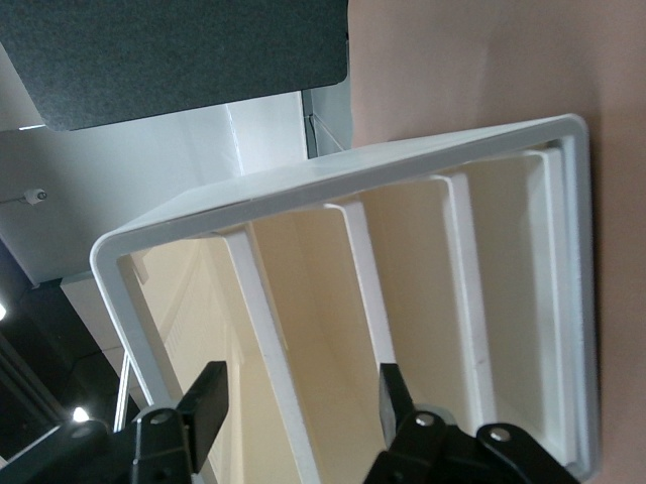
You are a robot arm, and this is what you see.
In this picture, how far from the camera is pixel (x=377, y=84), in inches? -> Around 21.5in.
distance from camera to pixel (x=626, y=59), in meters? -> Around 0.215m.
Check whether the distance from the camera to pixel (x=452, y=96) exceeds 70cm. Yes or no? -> No.
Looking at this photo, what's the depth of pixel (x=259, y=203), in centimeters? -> Around 20.3cm.
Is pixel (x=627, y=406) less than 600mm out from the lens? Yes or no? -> Yes.
